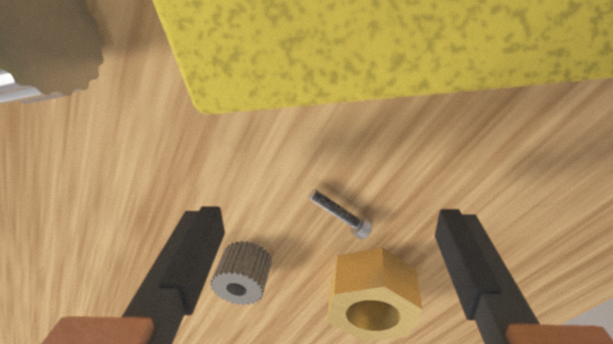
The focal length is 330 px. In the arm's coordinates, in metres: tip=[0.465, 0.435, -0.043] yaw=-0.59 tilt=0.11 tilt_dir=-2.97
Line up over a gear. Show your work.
Gear: pixel (243, 270)
Where the gripper would land: (334, 176)
Offset right in the image: about -0.039 m
Offset up in the image: about -0.044 m
Image right, in the arm's axes = (cos(yaw), sin(yaw)) = (cos(-0.59), sin(-0.59)) = (0.831, -0.556)
Image up, in the arm's axes = (-sin(yaw), cos(yaw)) = (0.556, 0.831)
Move = offset right * image right + offset up * image up = -0.039 * (0.831, -0.556) + (-0.044) * (0.556, 0.831) = (-0.057, -0.015) m
Target = tip + move = (0.465, 0.435) + (-0.057, -0.015) = (0.408, 0.420) m
Distance to move = sqrt((-0.057)^2 + (-0.015)^2) = 0.059 m
Already lined up (within 0.02 m)? 0.059 >= 0.02, so no
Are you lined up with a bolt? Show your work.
Bolt: pixel (356, 222)
Where the gripper would land: (334, 176)
Offset right in the image: about 0.010 m
Offset up in the image: about -0.019 m
Image right, in the arm's axes = (cos(yaw), sin(yaw)) = (cos(-0.59), sin(-0.59)) = (0.831, -0.556)
Image up, in the arm's axes = (-sin(yaw), cos(yaw)) = (0.556, 0.831)
Move = offset right * image right + offset up * image up = 0.010 * (0.831, -0.556) + (-0.019) * (0.556, 0.831) = (-0.002, -0.021) m
Target = tip + move = (0.465, 0.435) + (-0.002, -0.021) = (0.463, 0.414) m
Distance to move = sqrt((-0.002)^2 + (-0.021)^2) = 0.021 m
Lined up (within 0.02 m)? 0.021 >= 0.02, so no
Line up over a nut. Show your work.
Nut: pixel (373, 283)
Where the gripper would land: (334, 176)
Offset right in the image: about 0.018 m
Offset up in the image: about -0.042 m
Image right, in the arm's axes = (cos(yaw), sin(yaw)) = (cos(-0.59), sin(-0.59)) = (0.831, -0.556)
Image up, in the arm's axes = (-sin(yaw), cos(yaw)) = (0.556, 0.831)
Move = offset right * image right + offset up * image up = 0.018 * (0.831, -0.556) + (-0.042) * (0.556, 0.831) = (-0.008, -0.045) m
Target = tip + move = (0.465, 0.435) + (-0.008, -0.045) = (0.457, 0.390) m
Distance to move = sqrt((-0.008)^2 + (-0.045)^2) = 0.046 m
Already lined up (within 0.02 m)? 0.046 >= 0.02, so no
